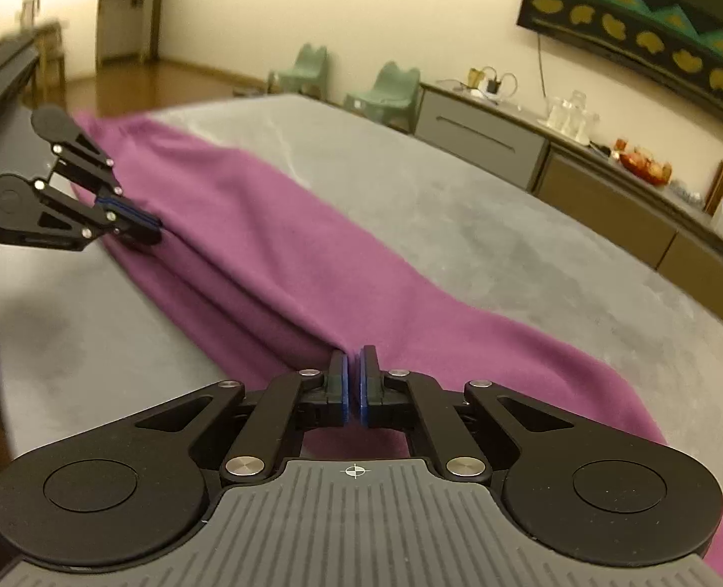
nearer item, pixel [515, 218] vs pixel [580, 44] ... pixel [515, 218]
pixel [376, 153] camera distance (centimetres) ... 49.9
Distance (pixel [340, 411], pixel [625, 247]) (centimetres) ... 132.2
